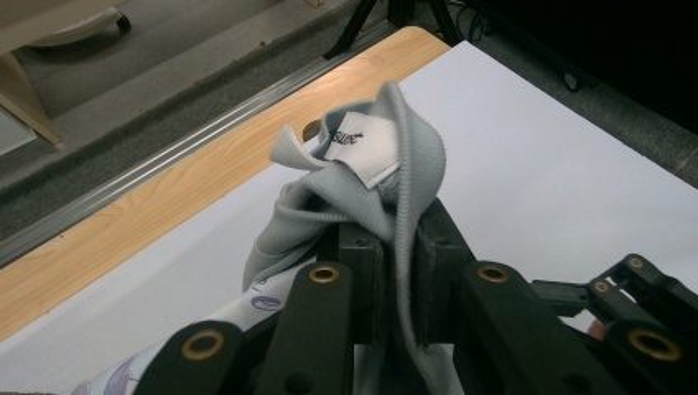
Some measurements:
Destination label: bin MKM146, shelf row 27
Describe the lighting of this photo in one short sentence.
The tabletop is evenly lit, while the background is noticeably darker.
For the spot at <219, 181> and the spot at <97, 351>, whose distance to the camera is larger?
spot at <219, 181>
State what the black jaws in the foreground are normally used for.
gripping and holding objects
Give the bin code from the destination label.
MKM146
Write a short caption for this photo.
Robot gripper holding grey fabric over a table
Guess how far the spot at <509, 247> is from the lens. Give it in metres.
0.369
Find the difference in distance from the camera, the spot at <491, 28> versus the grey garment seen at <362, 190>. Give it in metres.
1.393
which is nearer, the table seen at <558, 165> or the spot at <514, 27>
table seen at <558, 165>
